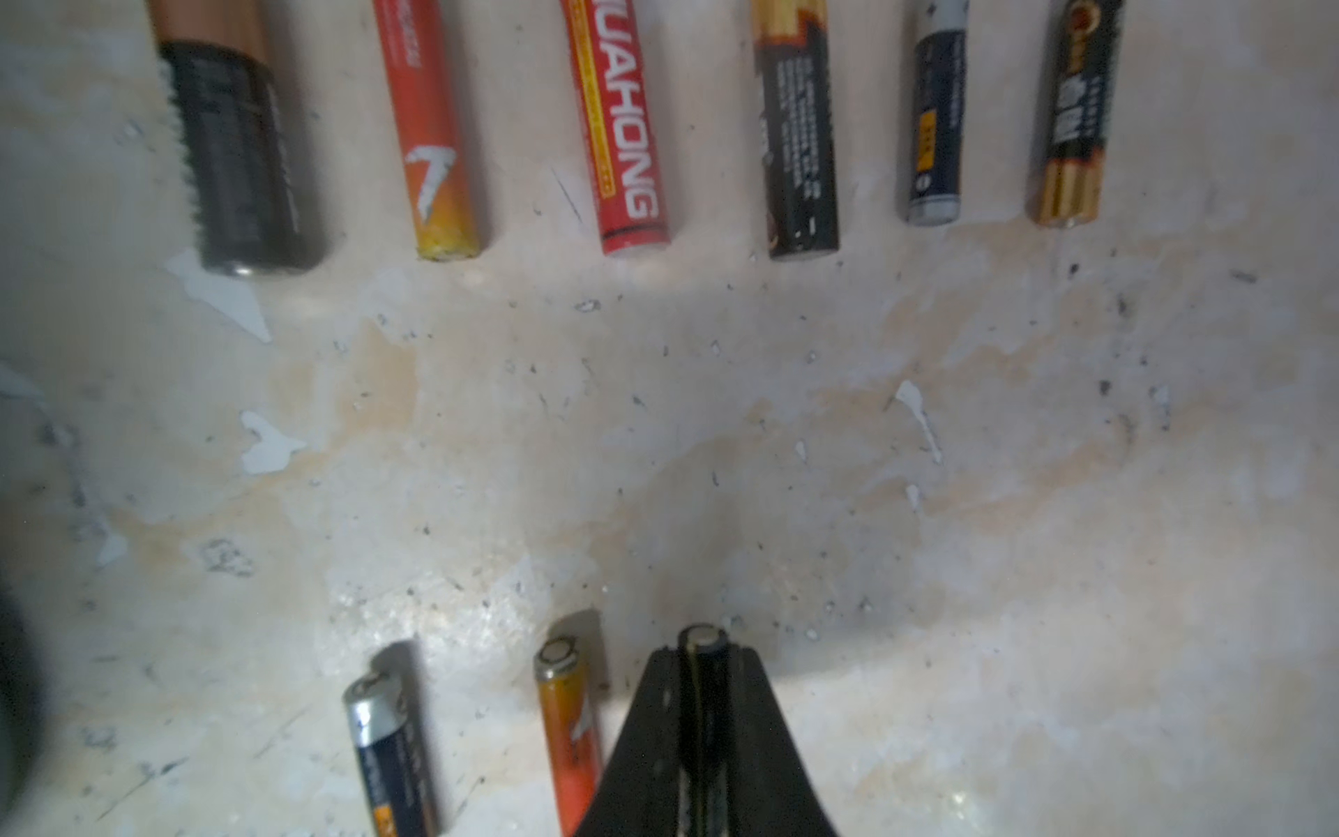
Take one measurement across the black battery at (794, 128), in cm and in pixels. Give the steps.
Real size: about 1.3 cm
Edge pixels: (761, 130), (832, 126)
Size in pixels = sqrt((832 - 761)^2 + (130 - 126)^2) = 71 px
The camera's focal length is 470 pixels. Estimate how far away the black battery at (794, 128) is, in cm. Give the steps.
Distance = focal length * real size / size in pixels = 470 * 1.3 / 71 = 8.6 cm
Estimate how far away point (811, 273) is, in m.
0.10
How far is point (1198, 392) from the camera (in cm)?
11.7
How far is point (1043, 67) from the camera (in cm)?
10.2
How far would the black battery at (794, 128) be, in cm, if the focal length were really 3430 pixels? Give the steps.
Distance = focal length * real size / size in pixels = 3430 * 1.3 / 71 = 62.8 cm
